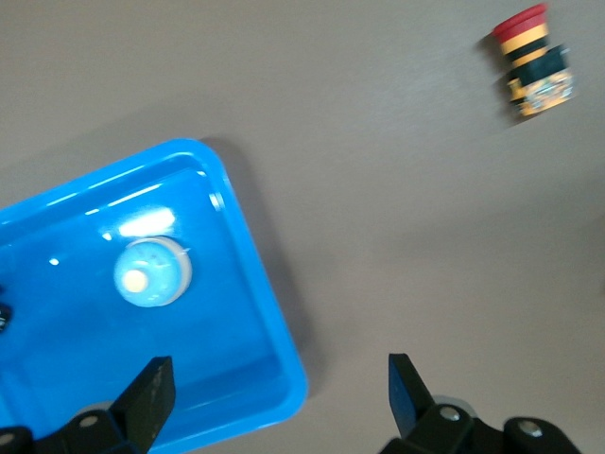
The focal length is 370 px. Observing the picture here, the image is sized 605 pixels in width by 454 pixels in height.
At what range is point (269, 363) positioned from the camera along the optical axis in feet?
1.144

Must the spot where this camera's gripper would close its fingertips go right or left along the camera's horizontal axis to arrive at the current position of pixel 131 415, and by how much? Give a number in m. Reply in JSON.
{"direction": "left", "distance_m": 0.044}

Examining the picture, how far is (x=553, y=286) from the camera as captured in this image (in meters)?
0.329

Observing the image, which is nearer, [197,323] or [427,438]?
[427,438]

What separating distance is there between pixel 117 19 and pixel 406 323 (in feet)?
1.243

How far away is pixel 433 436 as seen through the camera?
0.308ft

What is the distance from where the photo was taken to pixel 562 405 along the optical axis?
341 millimetres

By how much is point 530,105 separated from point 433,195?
0.334ft

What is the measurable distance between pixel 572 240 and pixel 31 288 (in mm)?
509

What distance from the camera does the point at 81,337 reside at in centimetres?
35.7

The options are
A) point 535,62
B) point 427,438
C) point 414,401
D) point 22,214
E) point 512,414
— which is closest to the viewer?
point 427,438

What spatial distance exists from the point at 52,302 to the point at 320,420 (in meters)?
0.287

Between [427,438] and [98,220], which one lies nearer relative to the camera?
[427,438]

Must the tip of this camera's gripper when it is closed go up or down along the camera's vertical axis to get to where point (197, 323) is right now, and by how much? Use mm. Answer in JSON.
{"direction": "down", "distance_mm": 32}

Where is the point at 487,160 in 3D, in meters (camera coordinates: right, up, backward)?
(0.161, 0.060, -0.319)

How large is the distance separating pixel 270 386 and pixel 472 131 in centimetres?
29.5

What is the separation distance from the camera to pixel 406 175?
32.5cm

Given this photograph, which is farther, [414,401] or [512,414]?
[512,414]

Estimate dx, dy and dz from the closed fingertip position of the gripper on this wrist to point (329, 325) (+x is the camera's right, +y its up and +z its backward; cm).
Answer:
(3.4, -3.2, -18.0)

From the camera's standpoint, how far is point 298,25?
315 millimetres

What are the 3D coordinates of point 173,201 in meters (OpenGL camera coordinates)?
(-0.121, 0.024, -0.337)

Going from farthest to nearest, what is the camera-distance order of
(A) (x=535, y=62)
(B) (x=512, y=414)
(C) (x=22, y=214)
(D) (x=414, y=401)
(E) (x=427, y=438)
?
(B) (x=512, y=414) → (C) (x=22, y=214) → (A) (x=535, y=62) → (D) (x=414, y=401) → (E) (x=427, y=438)

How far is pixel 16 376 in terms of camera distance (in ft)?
1.200

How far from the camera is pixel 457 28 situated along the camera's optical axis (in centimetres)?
30.8

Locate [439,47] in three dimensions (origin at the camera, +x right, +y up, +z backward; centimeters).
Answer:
(11.5, 15.5, -31.1)

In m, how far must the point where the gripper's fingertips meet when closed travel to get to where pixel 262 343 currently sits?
0.193

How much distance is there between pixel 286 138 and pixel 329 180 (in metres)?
0.053
